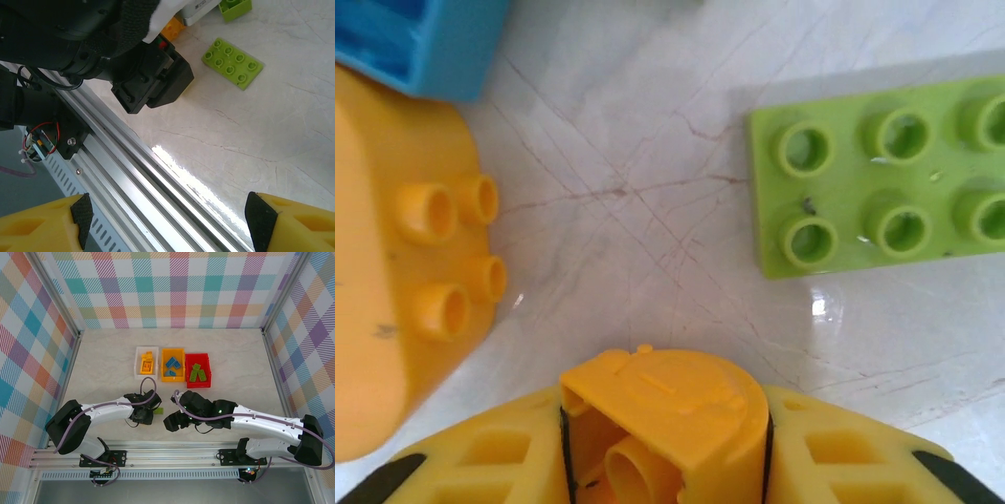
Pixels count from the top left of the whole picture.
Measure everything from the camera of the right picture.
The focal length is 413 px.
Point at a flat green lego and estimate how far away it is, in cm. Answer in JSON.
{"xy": [890, 189], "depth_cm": 7.3}
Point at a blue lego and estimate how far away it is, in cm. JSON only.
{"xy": [414, 42], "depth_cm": 5.8}
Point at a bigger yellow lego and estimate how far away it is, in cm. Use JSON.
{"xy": [408, 284], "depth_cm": 6.2}
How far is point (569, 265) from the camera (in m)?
0.088
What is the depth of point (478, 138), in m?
0.082
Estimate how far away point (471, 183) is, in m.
0.074
